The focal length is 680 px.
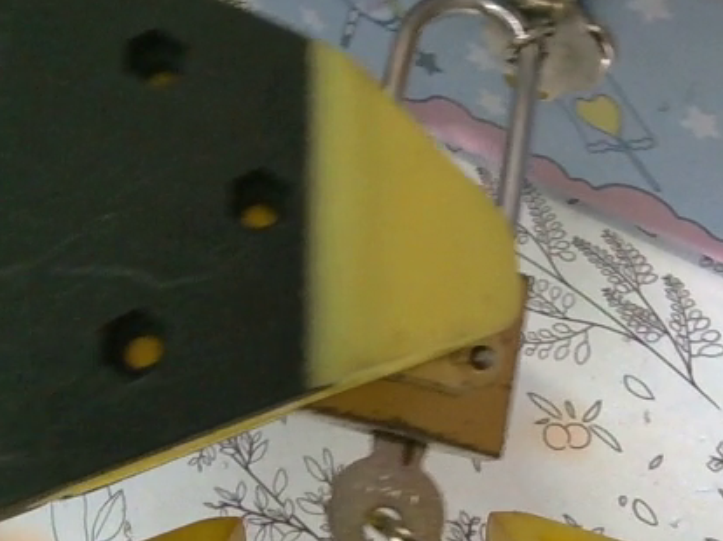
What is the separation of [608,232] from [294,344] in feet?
0.35

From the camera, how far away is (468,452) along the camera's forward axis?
8.8 centimetres

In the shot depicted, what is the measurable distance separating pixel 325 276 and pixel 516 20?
0.214 feet

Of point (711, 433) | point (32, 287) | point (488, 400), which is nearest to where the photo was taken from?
point (32, 287)

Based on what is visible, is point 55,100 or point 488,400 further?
point 488,400

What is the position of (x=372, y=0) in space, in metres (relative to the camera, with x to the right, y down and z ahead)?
(0.002, -0.051, 0.131)

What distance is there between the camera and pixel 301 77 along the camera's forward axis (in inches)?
2.64

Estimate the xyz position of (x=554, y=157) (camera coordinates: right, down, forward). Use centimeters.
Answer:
(4.0, -2.3, 14.3)

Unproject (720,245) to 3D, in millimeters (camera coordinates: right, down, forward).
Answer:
(71, -5, 134)

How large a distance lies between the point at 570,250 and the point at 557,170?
18 millimetres

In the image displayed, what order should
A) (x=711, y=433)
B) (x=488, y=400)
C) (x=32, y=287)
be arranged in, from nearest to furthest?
(x=32, y=287)
(x=488, y=400)
(x=711, y=433)

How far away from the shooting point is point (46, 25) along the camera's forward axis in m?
0.06

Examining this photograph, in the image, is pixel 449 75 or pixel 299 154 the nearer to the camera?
pixel 299 154

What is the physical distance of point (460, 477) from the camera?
5.21 inches

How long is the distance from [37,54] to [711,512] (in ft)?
0.42

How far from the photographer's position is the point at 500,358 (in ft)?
0.29

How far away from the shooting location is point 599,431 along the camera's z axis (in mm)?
131

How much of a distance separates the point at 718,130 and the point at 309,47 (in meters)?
0.07

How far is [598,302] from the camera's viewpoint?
14.3cm

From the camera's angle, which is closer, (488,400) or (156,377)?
(156,377)

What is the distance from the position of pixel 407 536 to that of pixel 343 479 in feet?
0.04

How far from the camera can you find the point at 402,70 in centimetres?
10.4

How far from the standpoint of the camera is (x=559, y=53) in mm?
108
